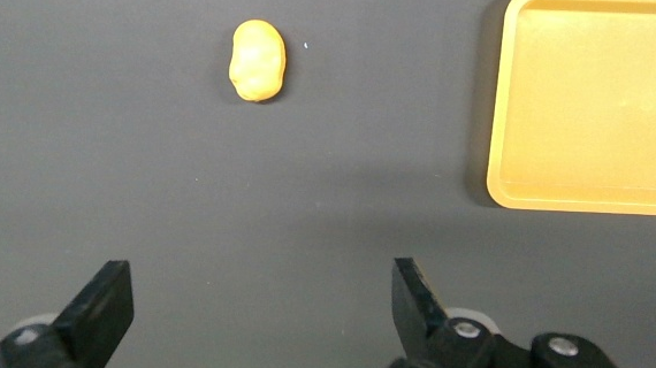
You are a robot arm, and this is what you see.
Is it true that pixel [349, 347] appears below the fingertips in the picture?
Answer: yes
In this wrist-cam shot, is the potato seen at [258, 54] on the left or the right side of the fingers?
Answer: left
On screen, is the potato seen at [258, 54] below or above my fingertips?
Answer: above
